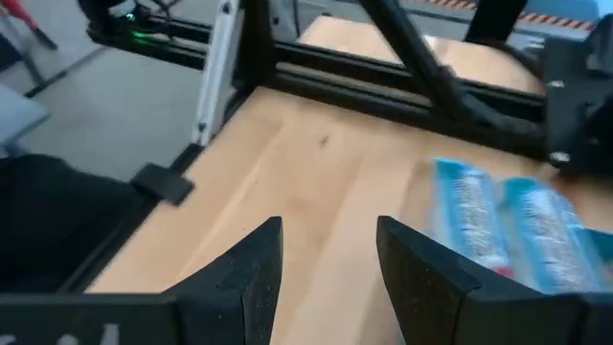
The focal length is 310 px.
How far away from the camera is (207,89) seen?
12.11 inches

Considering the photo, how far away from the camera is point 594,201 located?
259 mm

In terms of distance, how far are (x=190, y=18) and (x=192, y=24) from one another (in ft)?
0.10

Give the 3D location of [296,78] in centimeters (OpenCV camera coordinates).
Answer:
(-1.0, -11.3, 36.5)

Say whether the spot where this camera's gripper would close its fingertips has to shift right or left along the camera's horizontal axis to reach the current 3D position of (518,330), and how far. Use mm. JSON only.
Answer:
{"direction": "right", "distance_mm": 22}

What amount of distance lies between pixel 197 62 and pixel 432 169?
0.32 metres

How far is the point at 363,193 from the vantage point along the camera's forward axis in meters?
0.28

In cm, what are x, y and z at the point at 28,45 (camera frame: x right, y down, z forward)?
(-169.3, -79.0, 188.4)

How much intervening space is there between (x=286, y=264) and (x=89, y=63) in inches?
76.93

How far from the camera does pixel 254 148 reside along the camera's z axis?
31.5cm

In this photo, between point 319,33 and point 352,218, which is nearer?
point 352,218

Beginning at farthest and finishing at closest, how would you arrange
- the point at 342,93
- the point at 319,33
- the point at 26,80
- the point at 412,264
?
1. the point at 26,80
2. the point at 319,33
3. the point at 342,93
4. the point at 412,264

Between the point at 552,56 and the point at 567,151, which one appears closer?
the point at 567,151

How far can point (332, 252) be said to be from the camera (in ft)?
0.79

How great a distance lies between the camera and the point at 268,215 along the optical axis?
0.872 ft

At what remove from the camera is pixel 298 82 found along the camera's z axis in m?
0.36

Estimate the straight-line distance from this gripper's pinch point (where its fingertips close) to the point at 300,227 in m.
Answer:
0.15

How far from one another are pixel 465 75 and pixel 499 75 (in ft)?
0.13

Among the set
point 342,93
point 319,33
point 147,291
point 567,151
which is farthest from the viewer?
point 319,33

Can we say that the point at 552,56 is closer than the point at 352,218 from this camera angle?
No

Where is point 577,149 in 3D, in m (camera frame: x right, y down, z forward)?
(0.232, -0.022, 0.262)

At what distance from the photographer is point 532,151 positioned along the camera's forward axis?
0.29m

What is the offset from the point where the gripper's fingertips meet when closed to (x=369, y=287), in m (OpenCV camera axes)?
(0.036, 0.063, 0.114)

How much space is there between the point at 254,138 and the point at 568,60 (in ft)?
1.16

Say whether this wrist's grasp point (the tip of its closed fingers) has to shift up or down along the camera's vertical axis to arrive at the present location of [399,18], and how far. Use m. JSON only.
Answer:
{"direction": "up", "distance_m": 0.150}

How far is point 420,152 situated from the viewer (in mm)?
301

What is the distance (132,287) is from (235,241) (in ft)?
0.27
